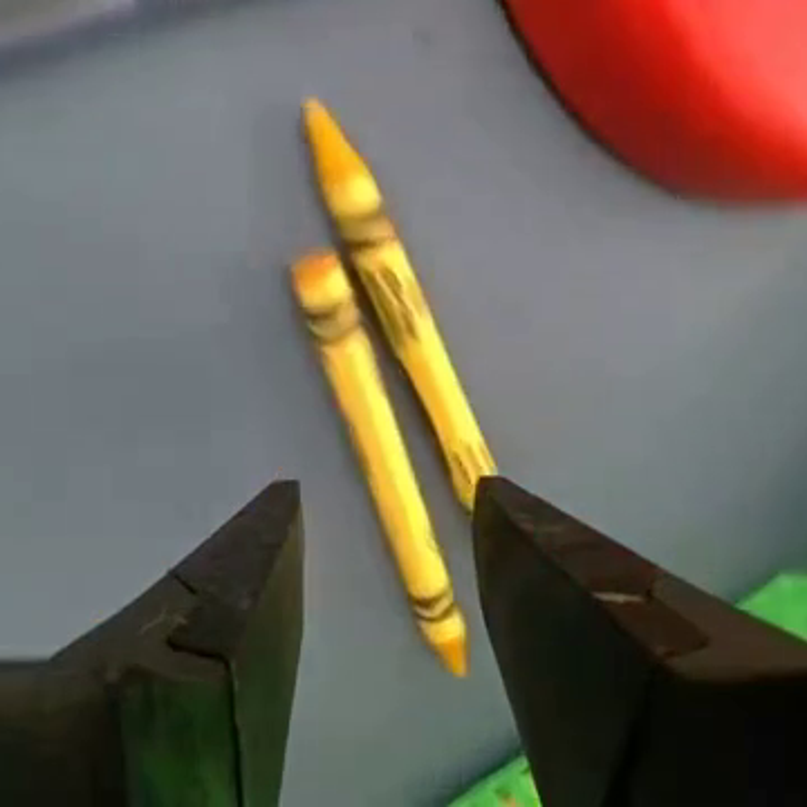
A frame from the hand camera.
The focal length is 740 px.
Is the fingertip distance to the yellow crayon at pixel (321, 281) shorter than 3 in?
yes
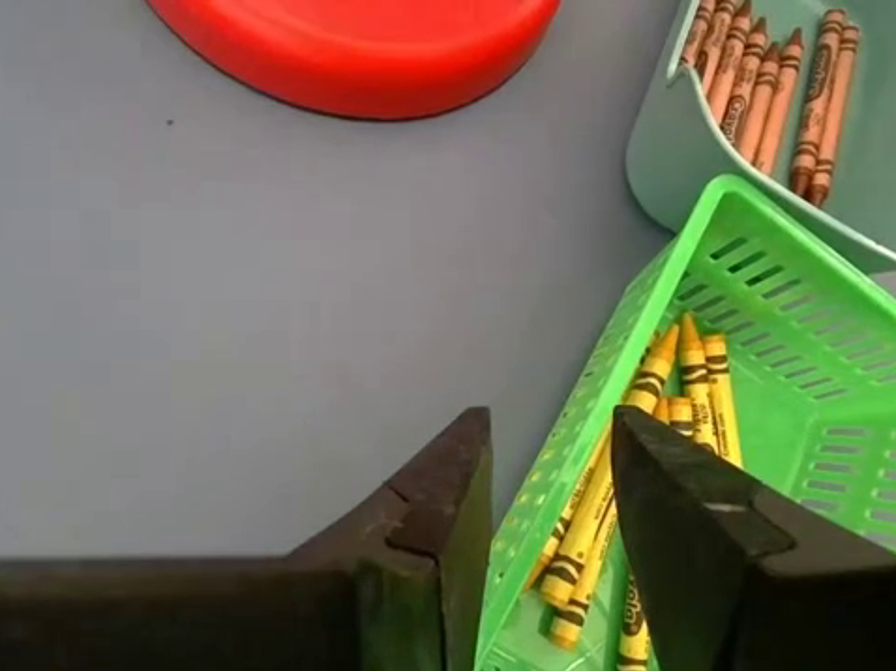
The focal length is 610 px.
Is the fingertip distance to the brown crayon at pixel (848, 47) shorter than 4 in?
no
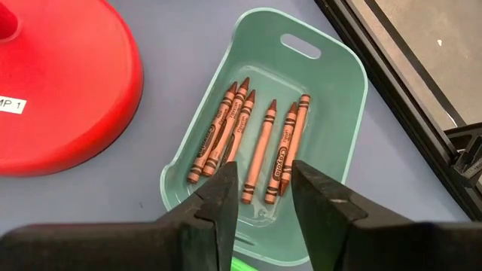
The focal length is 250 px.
Is the fingertip distance to the teal tray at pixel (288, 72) shorter than 10 in?
yes
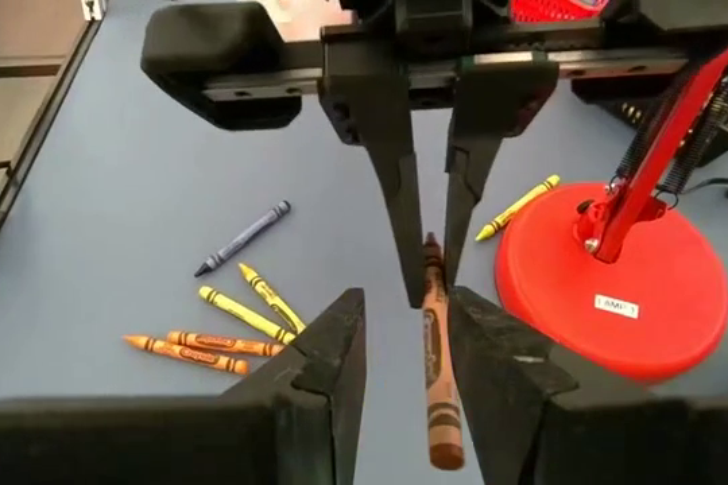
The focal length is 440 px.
Is the fingertip distance to the brown crayon at pixel (201, 341) shorter than 7 in?
no
